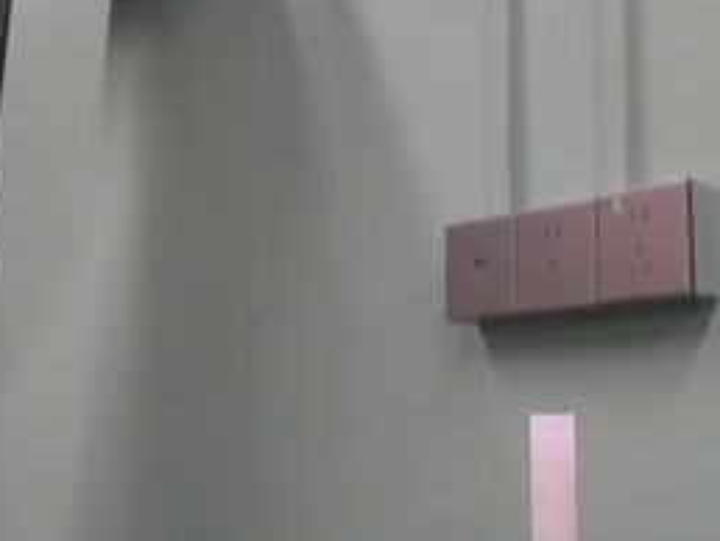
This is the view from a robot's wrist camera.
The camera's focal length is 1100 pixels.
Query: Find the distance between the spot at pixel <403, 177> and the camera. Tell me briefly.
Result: Estimated at 109.4 centimetres.
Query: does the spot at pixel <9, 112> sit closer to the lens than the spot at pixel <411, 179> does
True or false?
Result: false
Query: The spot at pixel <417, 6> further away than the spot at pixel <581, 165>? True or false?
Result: true
